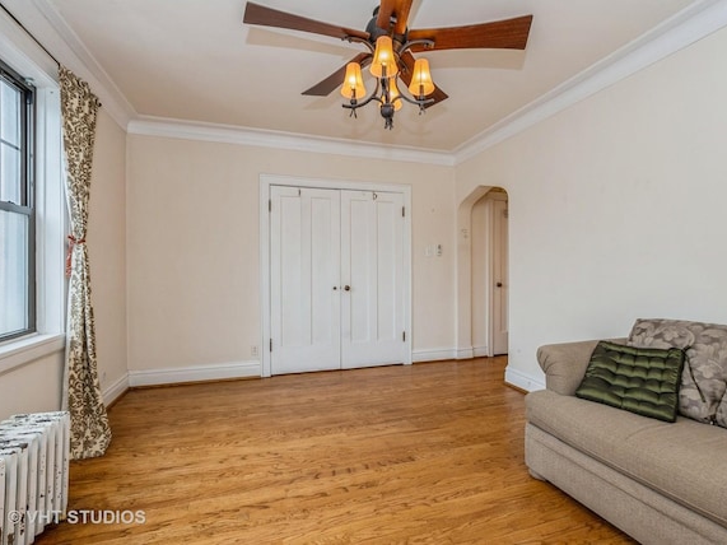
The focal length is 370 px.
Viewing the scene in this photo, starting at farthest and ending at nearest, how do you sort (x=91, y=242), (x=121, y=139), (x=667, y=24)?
(x=121, y=139) > (x=91, y=242) > (x=667, y=24)

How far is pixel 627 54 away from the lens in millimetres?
2544

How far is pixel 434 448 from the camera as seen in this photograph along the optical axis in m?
2.51

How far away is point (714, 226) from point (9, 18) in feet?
13.5

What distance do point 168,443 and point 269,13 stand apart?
2.72 m

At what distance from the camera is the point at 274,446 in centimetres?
259

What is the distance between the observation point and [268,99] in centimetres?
335

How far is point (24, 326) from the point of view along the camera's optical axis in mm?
2418

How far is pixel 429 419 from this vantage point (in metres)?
3.00

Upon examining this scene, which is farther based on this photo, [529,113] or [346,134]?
[346,134]

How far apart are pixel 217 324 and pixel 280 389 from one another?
3.31 feet

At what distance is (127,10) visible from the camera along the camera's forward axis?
222 cm

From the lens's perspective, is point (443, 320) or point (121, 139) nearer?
point (121, 139)

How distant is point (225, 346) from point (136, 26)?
116 inches

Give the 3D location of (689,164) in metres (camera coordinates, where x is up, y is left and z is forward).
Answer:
(0.66, -2.01, 2.25)

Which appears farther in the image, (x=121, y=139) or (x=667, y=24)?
(x=121, y=139)

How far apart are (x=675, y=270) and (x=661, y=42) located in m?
1.47

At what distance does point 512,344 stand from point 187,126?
4079mm

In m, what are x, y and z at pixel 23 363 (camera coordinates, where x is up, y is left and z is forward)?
(-0.51, 1.90, 2.14)

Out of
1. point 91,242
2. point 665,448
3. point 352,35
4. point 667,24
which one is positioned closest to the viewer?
point 665,448

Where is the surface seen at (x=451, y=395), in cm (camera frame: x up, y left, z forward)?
(-118, -84, 355)

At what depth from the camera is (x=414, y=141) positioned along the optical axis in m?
4.37

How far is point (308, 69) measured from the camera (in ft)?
9.33
